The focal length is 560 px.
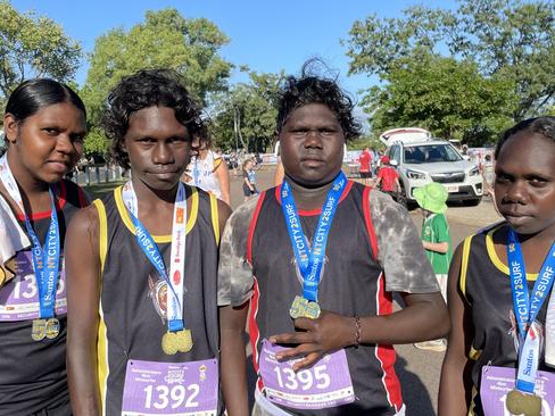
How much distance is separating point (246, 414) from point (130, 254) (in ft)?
2.42

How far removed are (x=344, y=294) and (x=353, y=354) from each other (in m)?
0.20

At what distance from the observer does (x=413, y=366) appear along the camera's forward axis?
5.04m

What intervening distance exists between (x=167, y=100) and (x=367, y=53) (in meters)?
41.9

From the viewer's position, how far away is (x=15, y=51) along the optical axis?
28.8m

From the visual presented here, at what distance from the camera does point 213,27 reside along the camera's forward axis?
5230cm

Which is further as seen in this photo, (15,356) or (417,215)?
(417,215)

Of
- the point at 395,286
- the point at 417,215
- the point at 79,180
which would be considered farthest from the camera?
the point at 79,180

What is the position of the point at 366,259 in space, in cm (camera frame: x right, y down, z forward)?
(31, 18, 195)

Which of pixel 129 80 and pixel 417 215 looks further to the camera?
pixel 417 215

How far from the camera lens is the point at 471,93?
24.9m

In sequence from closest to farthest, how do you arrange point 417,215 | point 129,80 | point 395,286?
point 395,286
point 129,80
point 417,215

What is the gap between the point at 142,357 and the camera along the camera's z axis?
80.9 inches

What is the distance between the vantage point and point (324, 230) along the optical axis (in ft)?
6.50

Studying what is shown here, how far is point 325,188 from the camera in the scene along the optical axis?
6.81 ft

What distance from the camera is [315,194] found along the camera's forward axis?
2.07 meters

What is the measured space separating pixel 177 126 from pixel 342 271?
2.79 ft

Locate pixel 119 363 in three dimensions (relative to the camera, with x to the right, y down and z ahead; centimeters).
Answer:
(-58, 57, 205)

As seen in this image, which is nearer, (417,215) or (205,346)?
(205,346)

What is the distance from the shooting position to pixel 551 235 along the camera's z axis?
2.05 meters

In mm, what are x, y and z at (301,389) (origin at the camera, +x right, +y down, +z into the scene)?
(84, 623, 1922)

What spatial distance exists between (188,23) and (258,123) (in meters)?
27.0

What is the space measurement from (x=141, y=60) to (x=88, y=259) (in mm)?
45297
